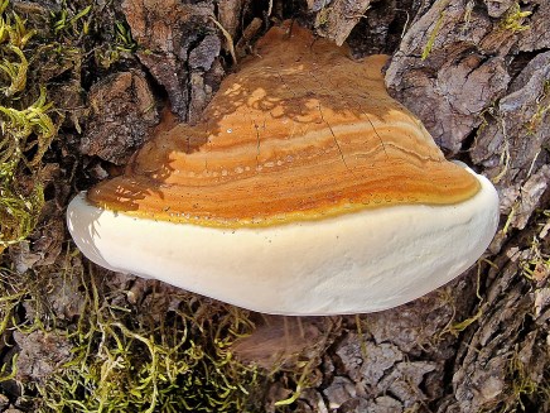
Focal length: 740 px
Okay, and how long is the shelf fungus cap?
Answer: 11.6 cm
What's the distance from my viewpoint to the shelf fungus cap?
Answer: 19.7 cm
